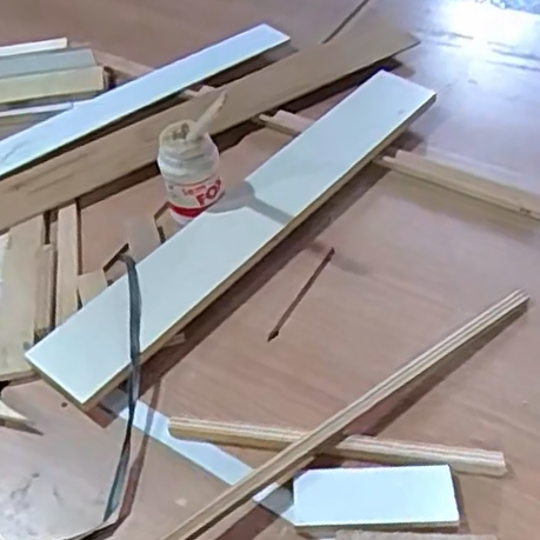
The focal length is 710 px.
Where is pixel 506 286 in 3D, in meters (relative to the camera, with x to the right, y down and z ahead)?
(0.300, 0.021, 0.892)

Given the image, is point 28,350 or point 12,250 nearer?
point 28,350

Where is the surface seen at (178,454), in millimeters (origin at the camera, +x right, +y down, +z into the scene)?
(-98, 198, 765)

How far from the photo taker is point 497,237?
948 mm

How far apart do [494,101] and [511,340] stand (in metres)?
0.491

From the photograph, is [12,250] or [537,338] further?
[12,250]

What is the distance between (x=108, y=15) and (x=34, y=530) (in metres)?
1.037

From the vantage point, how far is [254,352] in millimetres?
849

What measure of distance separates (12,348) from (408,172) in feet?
1.925

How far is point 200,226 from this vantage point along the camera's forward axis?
947 mm

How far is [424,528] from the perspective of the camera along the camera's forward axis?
0.672m

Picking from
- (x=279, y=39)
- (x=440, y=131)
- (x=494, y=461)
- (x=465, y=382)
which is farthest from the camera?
(x=279, y=39)

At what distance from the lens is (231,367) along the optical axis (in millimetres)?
834

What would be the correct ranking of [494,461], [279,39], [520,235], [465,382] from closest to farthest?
[494,461] < [465,382] < [520,235] < [279,39]

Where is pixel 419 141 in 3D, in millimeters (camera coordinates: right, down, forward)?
(224, -192, 1063)

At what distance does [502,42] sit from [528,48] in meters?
0.045

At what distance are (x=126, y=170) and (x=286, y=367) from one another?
41.7 centimetres

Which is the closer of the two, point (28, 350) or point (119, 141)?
point (28, 350)

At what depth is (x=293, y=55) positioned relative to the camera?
1.239 m

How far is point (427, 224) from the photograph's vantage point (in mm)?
981

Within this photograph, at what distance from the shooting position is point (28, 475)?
2.519ft

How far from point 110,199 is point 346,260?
356 mm

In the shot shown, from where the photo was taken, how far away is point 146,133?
1114 millimetres
